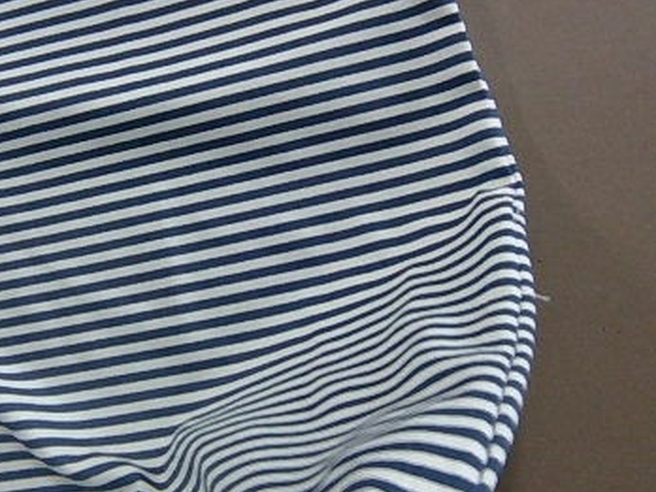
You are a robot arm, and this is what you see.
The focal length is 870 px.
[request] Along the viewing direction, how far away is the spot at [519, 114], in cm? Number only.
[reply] 26.9
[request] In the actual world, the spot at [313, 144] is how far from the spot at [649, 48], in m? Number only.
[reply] 0.105
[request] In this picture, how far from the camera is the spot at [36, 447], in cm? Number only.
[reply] 27.7
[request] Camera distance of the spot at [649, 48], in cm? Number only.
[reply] 26.4
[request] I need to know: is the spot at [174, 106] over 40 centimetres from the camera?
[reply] No
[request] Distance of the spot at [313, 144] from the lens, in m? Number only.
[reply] 0.272
